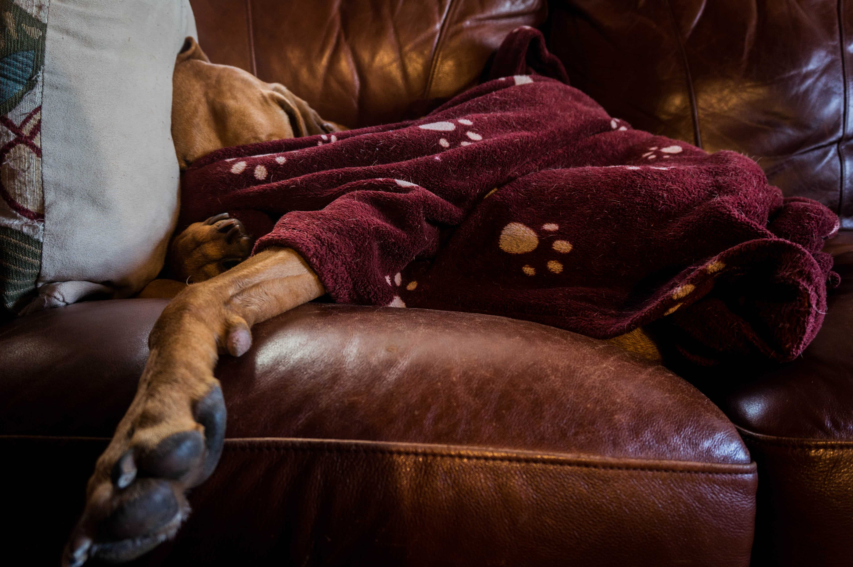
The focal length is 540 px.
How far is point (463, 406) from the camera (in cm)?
39.4
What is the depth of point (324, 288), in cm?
50.6
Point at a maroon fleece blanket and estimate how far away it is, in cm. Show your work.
Location: (540, 218)
Edges: (192, 167), (827, 264)
Size in pixels = sqrt((827 - 192)^2 + (264 - 167)^2) = 642 px
Real size ≈ 72.0 cm
Distance = focal length * real size / size in pixels = 540 * 72.0 / 642 = 60.6 cm
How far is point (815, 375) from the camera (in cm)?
46.7
